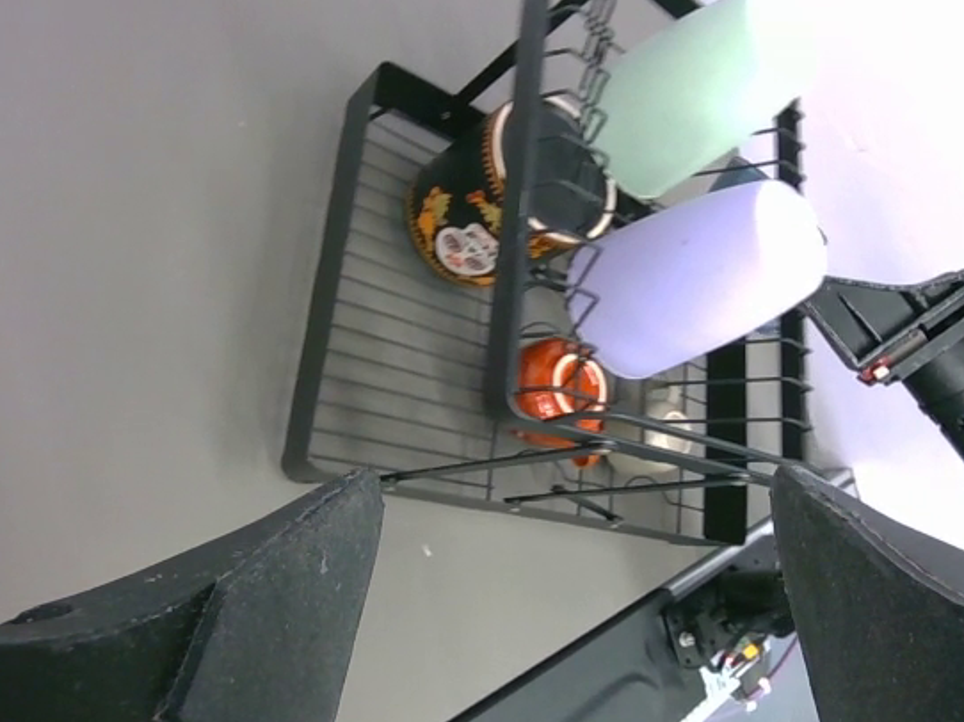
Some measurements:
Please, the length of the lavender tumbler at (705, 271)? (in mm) 119 millimetres.
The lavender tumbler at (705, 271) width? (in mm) 66 millimetres.
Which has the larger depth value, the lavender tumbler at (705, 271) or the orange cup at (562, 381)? The orange cup.
